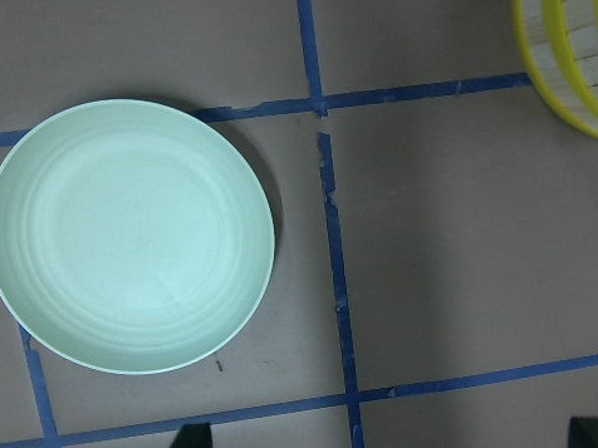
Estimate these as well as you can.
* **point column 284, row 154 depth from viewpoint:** 44.3 cm
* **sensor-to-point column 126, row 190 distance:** 44.2 cm
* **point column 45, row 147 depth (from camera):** 42.7 cm
